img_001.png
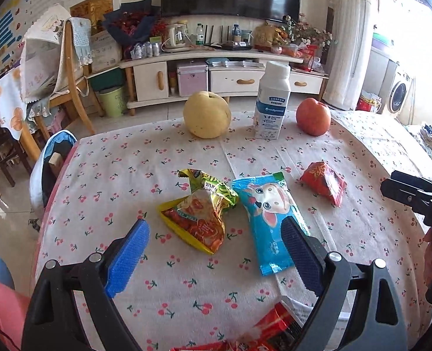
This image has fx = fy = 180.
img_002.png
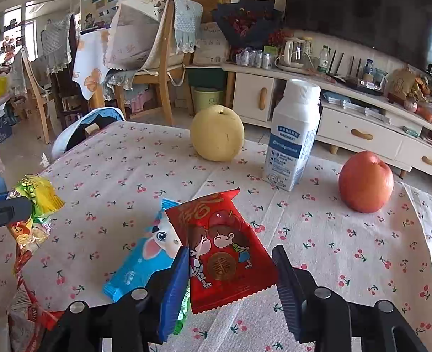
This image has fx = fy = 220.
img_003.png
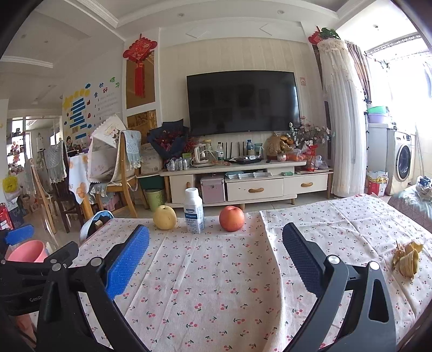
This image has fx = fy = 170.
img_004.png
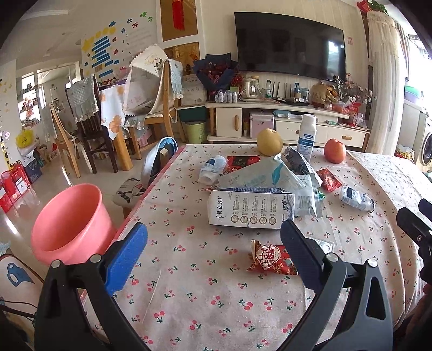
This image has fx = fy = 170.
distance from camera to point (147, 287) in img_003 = 27.8cm
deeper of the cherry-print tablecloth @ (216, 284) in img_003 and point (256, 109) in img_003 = point (256, 109) in img_003
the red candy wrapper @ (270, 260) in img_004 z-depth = 18.6cm
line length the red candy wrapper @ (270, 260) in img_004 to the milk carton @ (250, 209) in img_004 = 8.5cm
